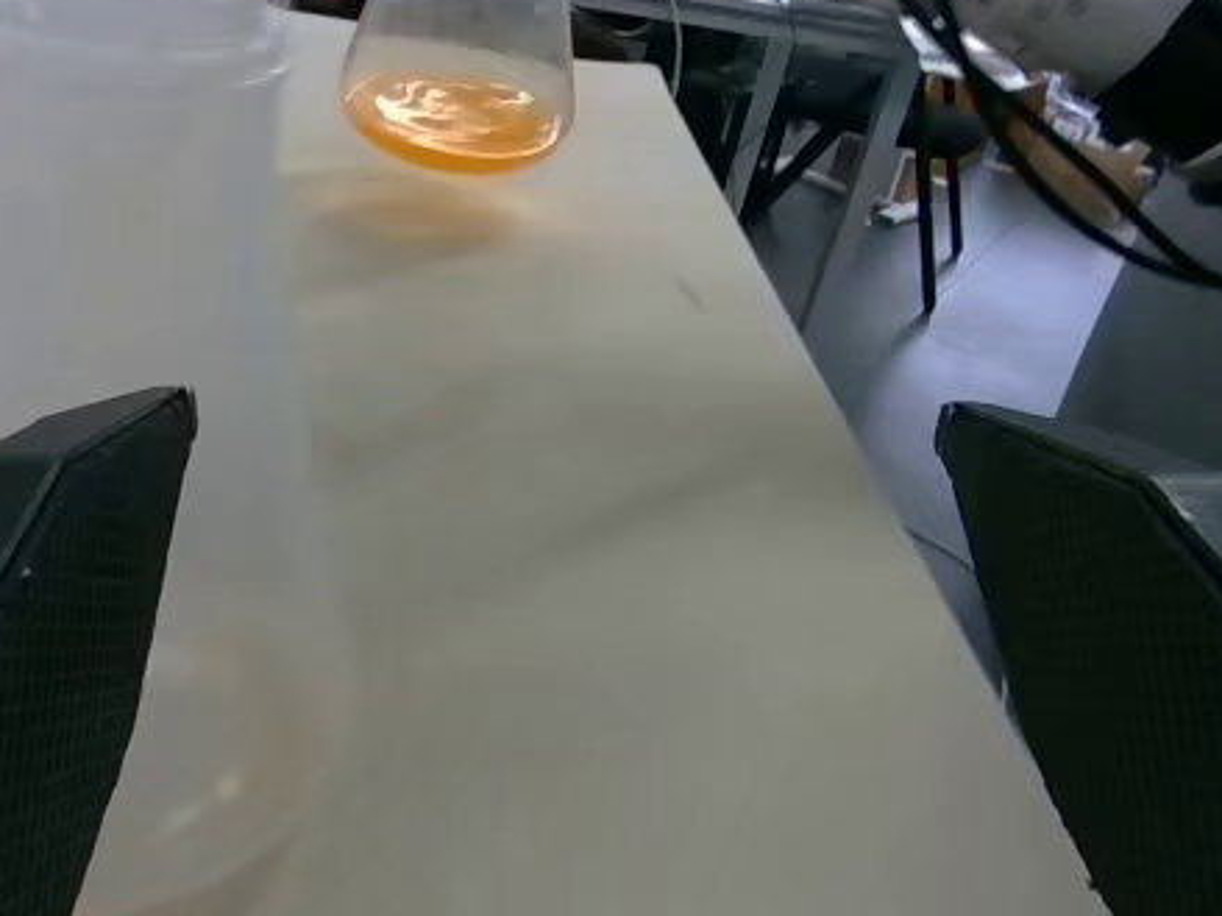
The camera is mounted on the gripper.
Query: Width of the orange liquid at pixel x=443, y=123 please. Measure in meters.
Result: ~0.038 meters
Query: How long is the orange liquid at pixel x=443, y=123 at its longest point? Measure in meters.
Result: ~0.085 meters
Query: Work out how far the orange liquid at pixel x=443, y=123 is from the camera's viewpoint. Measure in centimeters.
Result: ~43.6 centimeters
